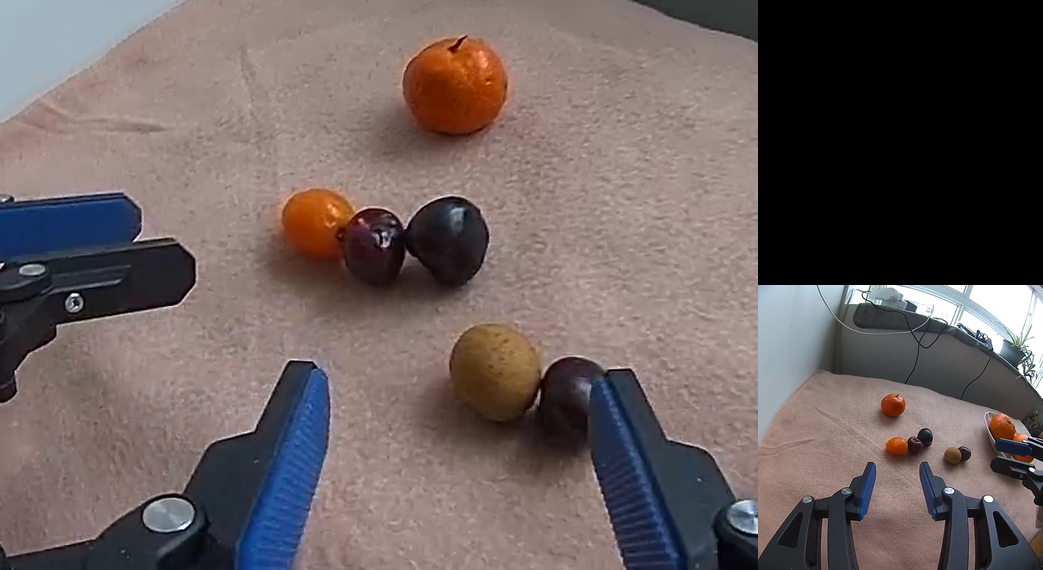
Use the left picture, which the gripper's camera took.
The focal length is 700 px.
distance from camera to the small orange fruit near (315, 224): 23.2 cm
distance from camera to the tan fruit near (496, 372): 18.3 cm
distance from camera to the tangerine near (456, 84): 26.0 cm
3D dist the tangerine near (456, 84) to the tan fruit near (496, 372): 11.9 cm
